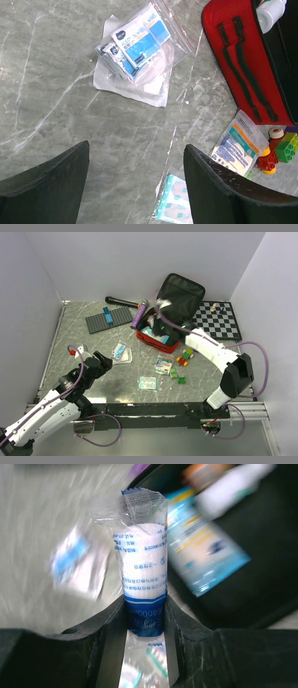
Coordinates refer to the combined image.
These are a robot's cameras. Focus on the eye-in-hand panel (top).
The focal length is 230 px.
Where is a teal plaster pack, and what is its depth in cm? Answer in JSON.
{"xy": [176, 201], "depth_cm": 35.0}
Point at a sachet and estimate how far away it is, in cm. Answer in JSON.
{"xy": [242, 144], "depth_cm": 42.1}
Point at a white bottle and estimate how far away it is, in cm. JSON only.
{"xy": [269, 10], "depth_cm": 40.3}
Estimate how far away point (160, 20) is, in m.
0.297
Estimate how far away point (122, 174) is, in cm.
30.3
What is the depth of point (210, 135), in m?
0.395
